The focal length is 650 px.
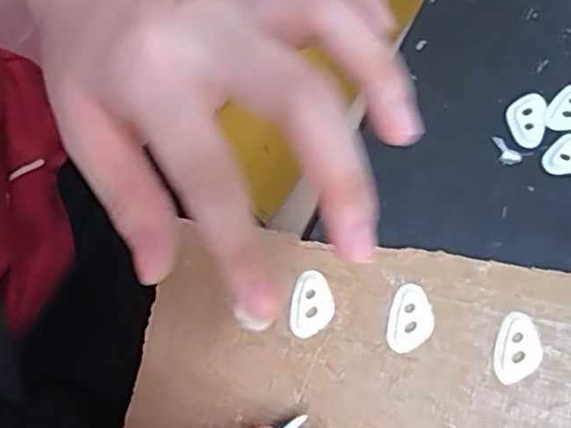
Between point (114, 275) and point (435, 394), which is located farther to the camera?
point (114, 275)

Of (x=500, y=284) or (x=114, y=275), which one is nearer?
(x=500, y=284)

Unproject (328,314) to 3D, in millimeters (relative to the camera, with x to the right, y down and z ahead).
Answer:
(17, 40, 257)

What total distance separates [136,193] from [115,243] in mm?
233

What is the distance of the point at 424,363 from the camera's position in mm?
245

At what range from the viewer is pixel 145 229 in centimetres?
19.8

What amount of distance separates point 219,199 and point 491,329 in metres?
0.123

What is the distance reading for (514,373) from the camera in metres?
0.237

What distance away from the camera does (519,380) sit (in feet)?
0.777

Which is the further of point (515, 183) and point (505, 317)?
point (515, 183)

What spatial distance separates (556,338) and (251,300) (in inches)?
4.91

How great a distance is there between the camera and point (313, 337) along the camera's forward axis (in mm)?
257

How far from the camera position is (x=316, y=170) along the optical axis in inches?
6.74

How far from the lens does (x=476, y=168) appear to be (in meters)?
0.279

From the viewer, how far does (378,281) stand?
0.842 feet

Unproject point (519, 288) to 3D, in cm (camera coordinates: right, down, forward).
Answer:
(9.0, 2.9, 24.6)

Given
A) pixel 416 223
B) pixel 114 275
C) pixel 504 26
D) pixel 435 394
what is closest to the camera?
pixel 435 394

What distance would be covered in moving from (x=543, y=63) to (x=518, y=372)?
0.471 feet

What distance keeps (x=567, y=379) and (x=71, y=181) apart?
322mm

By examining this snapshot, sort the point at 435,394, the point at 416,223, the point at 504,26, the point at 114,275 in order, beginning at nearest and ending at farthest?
the point at 435,394
the point at 416,223
the point at 504,26
the point at 114,275

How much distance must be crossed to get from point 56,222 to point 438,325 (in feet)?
0.853

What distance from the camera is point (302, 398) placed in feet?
0.828

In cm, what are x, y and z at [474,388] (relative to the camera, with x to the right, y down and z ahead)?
(7.1, 6.6, 24.0)
